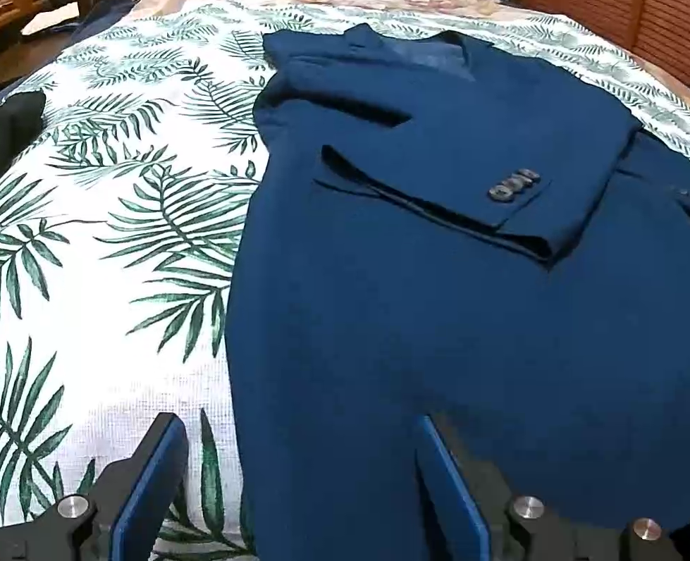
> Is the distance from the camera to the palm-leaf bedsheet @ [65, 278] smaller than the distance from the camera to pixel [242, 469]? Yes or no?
no
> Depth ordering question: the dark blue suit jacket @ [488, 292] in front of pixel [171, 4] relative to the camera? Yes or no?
yes
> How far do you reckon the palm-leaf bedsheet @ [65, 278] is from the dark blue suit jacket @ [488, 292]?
17.1 centimeters
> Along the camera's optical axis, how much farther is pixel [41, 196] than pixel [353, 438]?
9.2 centimeters
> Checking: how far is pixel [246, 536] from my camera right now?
10.5 centimeters
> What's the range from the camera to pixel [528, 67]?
51.0 centimeters
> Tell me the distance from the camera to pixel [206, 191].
21.9 centimeters
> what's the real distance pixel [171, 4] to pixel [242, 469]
122.0 centimeters
